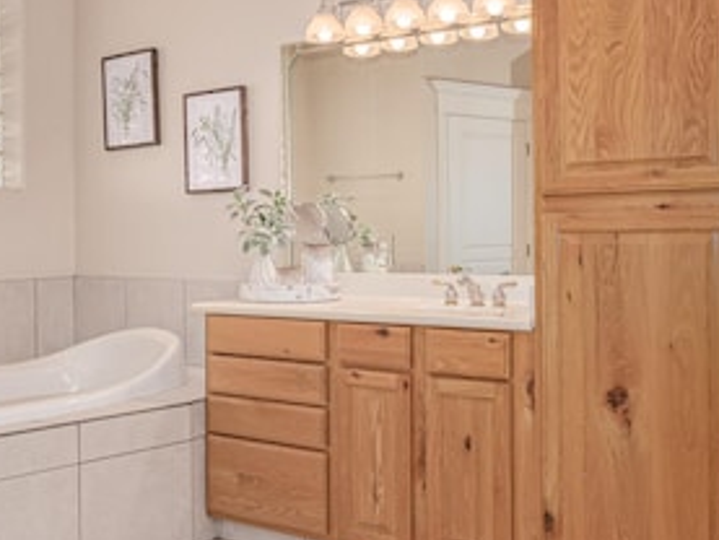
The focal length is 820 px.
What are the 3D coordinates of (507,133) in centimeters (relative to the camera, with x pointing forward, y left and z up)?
(278, -52, 47)

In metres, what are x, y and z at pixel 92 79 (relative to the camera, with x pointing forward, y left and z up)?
(4.05, 1.28, 0.93)

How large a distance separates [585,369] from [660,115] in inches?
27.3

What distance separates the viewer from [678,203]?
1.99 metres

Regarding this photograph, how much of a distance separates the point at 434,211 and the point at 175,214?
4.42ft

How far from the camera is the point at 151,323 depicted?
3.84 metres

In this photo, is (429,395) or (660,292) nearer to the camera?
(660,292)

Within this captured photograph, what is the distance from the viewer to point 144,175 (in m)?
3.87

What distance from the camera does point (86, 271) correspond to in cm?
409

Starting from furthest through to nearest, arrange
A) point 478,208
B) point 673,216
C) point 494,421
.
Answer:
point 478,208 > point 494,421 > point 673,216

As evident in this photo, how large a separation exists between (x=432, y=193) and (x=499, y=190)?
0.98 feet

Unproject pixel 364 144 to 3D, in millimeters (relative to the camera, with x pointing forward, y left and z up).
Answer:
(3205, -29, 498)

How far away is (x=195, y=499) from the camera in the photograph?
3.05m

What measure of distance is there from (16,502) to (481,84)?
6.67ft

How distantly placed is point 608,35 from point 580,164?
0.34m

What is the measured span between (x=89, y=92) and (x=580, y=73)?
8.96 feet

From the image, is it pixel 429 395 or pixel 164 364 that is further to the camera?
pixel 164 364

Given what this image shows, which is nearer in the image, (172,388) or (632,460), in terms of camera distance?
(632,460)

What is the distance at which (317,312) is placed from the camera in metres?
2.72

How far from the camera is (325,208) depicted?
3.30 m

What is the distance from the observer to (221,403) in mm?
3023

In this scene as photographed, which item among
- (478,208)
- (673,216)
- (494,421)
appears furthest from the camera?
(478,208)

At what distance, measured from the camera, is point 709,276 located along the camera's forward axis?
1.96 meters
